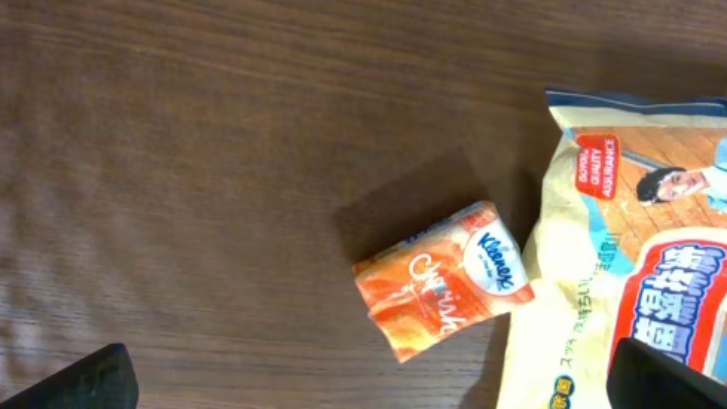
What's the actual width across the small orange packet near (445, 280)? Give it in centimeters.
~4.9 centimeters

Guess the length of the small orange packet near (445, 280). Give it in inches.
~3.0 inches

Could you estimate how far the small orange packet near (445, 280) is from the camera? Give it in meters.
~0.227 meters

